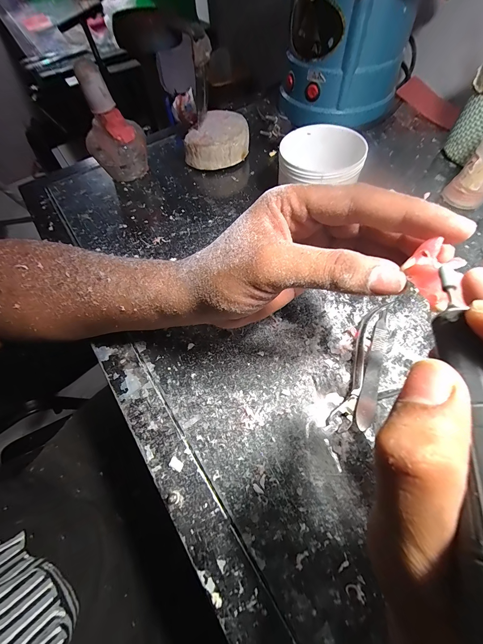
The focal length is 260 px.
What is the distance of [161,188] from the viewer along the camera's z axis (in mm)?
365

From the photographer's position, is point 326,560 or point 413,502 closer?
point 413,502

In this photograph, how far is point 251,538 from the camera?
17.5 centimetres

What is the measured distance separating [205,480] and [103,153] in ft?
1.29

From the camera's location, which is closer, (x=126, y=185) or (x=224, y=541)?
(x=224, y=541)

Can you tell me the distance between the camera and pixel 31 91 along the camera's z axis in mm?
914

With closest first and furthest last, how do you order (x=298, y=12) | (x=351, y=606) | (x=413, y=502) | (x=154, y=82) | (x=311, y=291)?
(x=413, y=502), (x=351, y=606), (x=311, y=291), (x=298, y=12), (x=154, y=82)

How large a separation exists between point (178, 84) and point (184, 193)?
62.9 cm

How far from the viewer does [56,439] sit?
419 mm

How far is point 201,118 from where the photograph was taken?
0.36m

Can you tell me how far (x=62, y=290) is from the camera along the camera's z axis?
0.20 metres

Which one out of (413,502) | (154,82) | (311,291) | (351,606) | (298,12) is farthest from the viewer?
(154,82)

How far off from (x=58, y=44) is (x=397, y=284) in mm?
1084

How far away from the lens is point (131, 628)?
0.23 meters

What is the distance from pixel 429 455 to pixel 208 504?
16.7cm

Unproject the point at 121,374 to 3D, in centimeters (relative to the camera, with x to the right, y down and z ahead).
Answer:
(-10.8, 4.7, 23.6)

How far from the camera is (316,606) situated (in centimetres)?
15.7

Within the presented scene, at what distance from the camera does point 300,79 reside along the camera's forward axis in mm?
366

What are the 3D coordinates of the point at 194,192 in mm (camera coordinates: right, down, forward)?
(-63, -176, 354)

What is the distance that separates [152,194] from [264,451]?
0.35 meters

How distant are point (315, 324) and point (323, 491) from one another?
13.3 centimetres

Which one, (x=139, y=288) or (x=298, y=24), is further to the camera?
(x=298, y=24)

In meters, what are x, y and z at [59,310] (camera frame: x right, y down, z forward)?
(-0.143, -0.009, 0.206)
